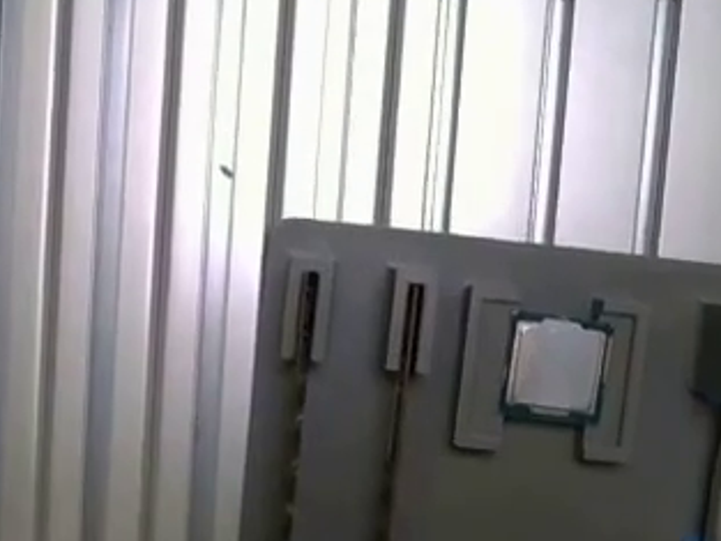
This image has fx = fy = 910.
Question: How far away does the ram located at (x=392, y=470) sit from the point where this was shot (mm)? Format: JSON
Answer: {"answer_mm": 325}

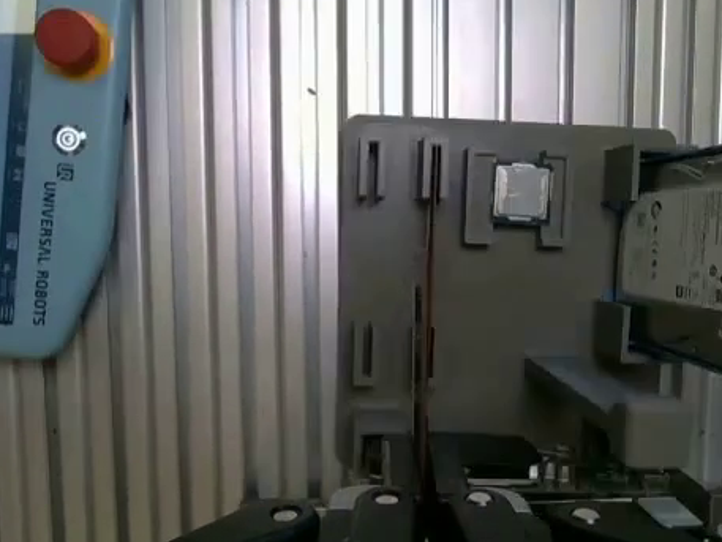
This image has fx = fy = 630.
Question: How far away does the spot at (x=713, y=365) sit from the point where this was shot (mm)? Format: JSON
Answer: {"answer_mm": 290}

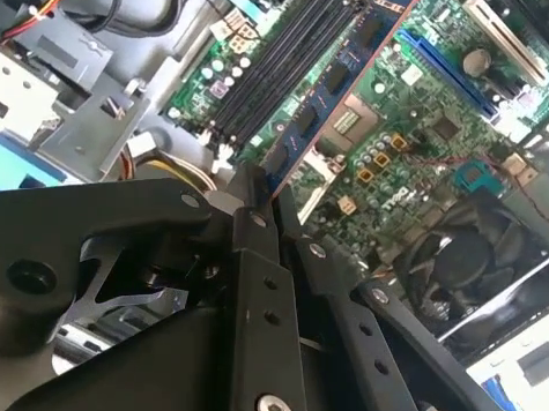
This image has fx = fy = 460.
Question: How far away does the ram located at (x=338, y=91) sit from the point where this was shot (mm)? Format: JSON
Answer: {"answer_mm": 139}

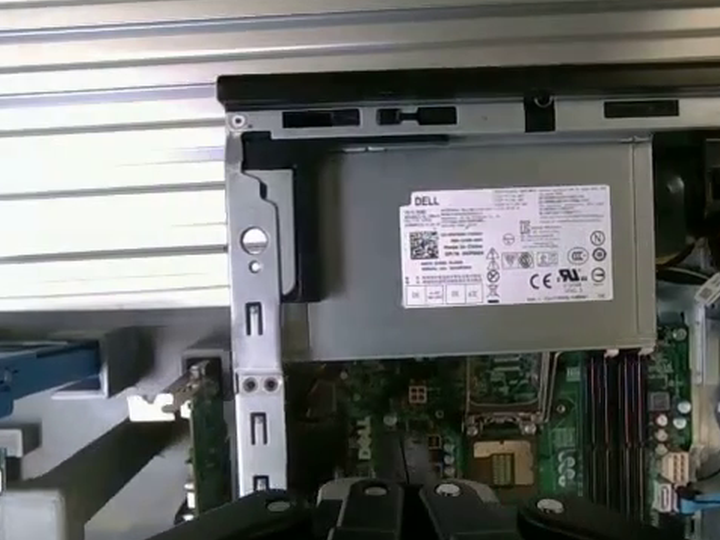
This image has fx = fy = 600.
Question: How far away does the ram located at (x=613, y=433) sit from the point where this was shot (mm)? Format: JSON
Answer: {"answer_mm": 360}

